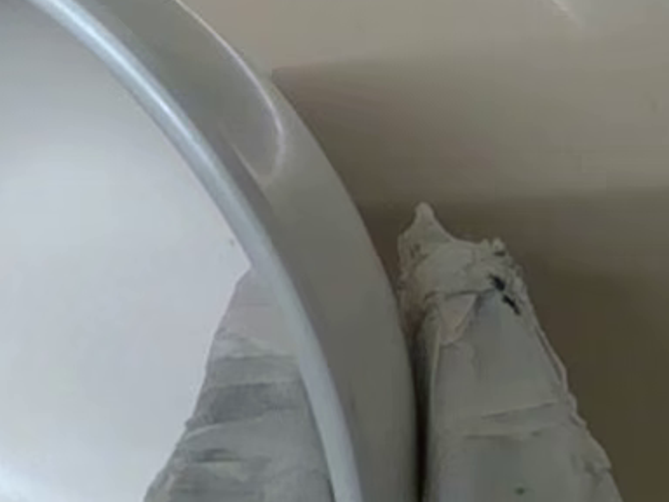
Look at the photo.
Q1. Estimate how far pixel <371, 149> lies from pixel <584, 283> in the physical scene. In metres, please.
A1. 0.043 m

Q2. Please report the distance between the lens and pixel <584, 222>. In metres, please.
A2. 0.189 m

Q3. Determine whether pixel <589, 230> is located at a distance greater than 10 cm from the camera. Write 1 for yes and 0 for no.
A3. 1

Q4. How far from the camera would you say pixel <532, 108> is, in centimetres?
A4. 18.8 cm

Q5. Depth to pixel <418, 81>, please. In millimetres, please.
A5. 193 mm

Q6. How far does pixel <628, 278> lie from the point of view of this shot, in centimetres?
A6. 18.9 cm

